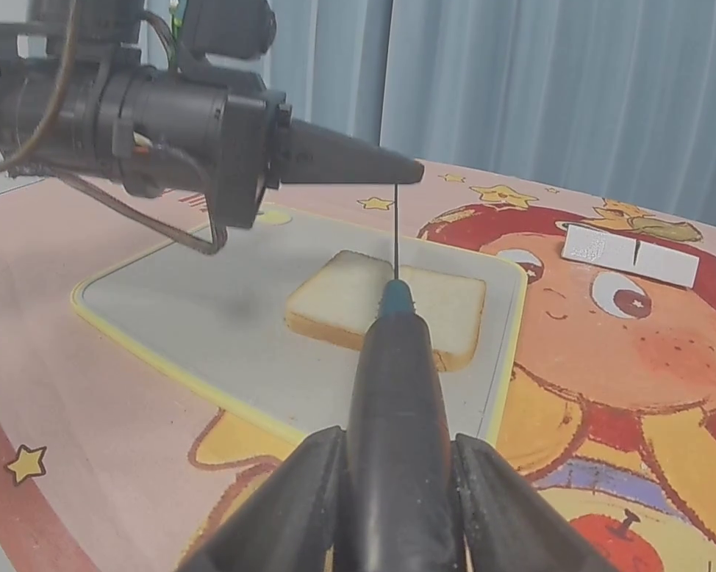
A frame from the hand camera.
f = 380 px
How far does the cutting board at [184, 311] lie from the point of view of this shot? Roughly 21.0 cm
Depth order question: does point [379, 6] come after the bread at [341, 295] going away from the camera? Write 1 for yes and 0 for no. 1
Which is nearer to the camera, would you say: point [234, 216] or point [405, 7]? Point [234, 216]
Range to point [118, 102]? Roughly 13.6 cm
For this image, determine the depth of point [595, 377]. Roughly 17.3 cm
